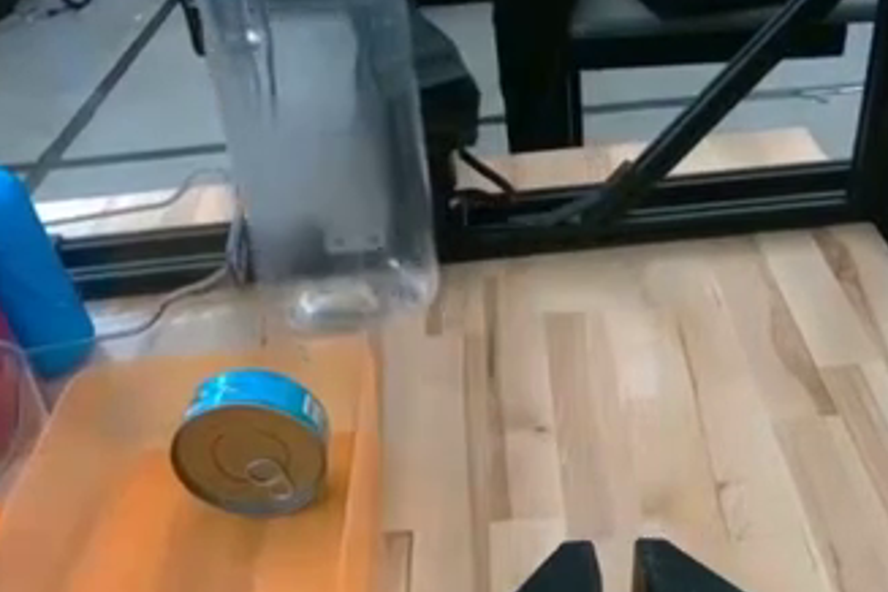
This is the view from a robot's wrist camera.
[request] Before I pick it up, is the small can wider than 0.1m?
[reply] nope
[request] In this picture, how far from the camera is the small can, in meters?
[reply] 0.485m
